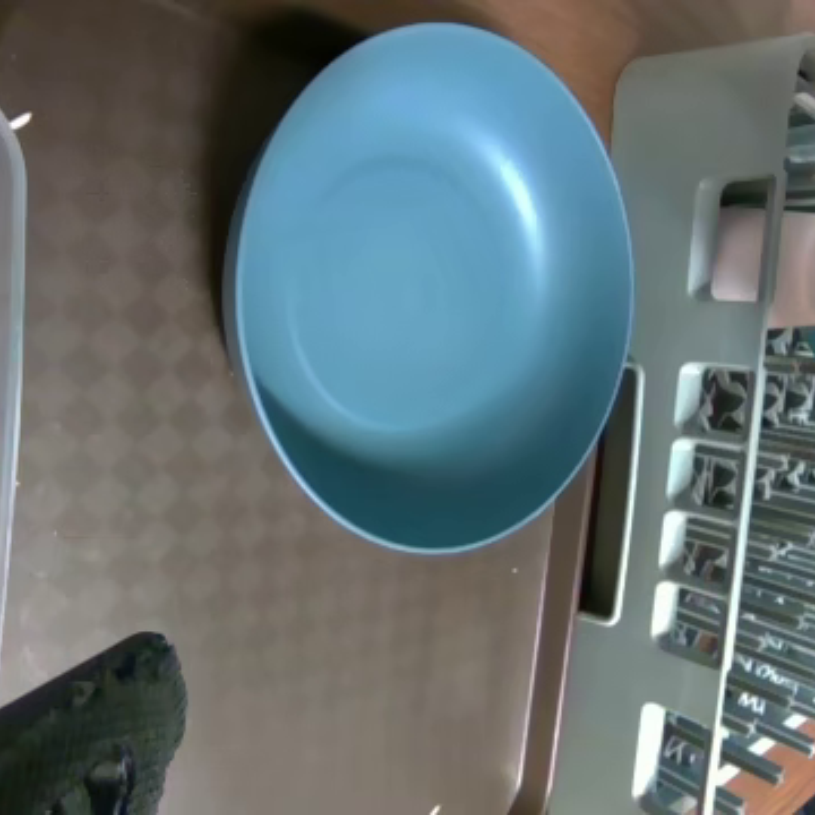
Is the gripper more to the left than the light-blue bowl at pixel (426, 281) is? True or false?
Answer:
false
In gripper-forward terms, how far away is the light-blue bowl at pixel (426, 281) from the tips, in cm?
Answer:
25.3 cm
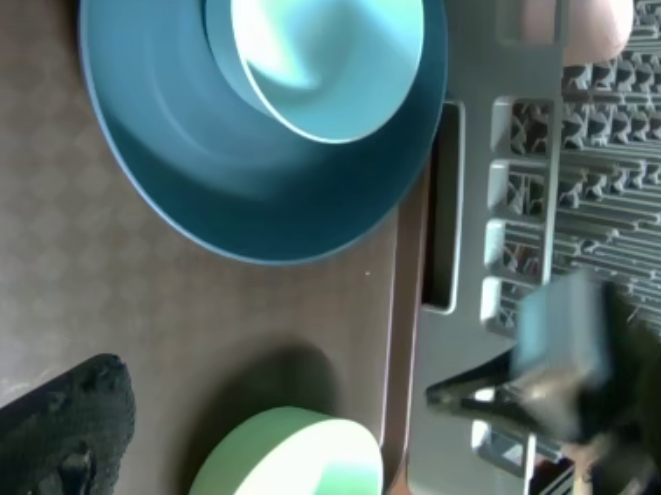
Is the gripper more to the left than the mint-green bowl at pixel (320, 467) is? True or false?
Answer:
false
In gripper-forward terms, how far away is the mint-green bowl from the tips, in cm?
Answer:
16.6 cm
